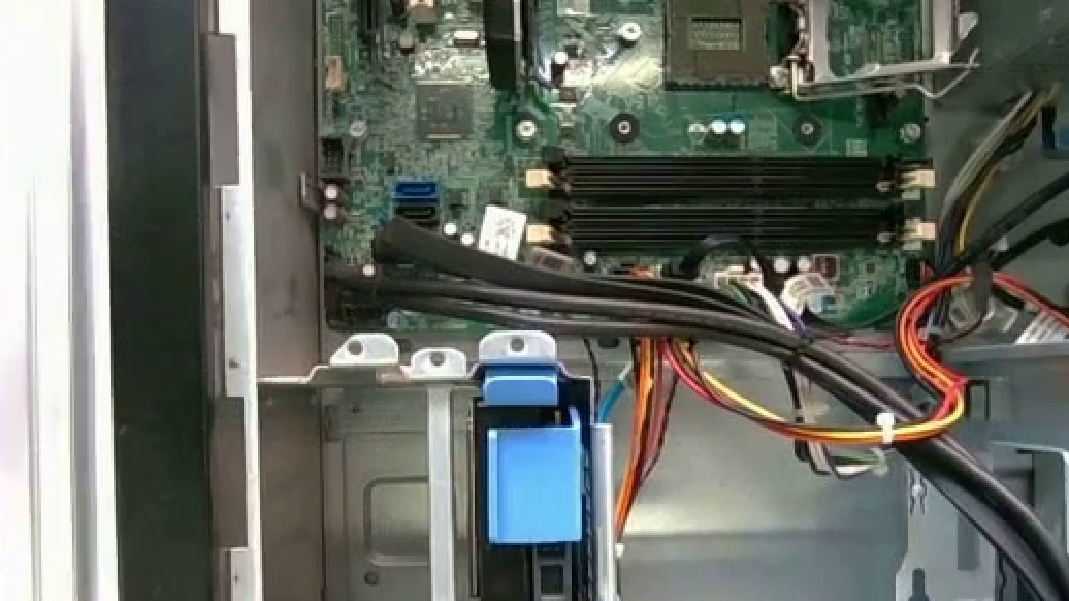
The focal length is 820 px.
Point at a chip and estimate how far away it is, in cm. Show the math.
Position in the image: (719, 48)
Endpoints: (665, 37), (766, 37)
Apparent size = 766 − 665 = 101 px
True size ≈ 4.1 cm
Depth = focal length × true size / apparent size = 820 × 4.1 / 101 = 33.3 cm
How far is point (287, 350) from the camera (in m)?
0.274
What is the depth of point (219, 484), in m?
0.169
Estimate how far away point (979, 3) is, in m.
0.302
